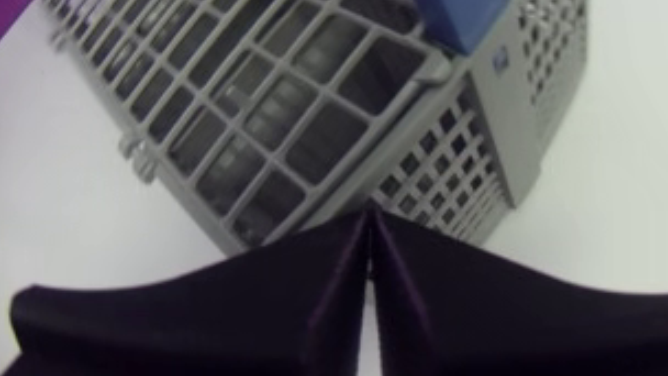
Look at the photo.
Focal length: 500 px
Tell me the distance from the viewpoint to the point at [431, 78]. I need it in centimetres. roughly 10.6 centimetres
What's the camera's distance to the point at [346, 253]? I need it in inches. roughly 3.1 inches
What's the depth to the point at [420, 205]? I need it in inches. roughly 5.1 inches
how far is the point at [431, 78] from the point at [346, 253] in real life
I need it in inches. roughly 1.9 inches
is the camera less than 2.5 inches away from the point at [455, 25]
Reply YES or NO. NO
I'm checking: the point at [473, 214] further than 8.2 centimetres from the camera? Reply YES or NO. YES
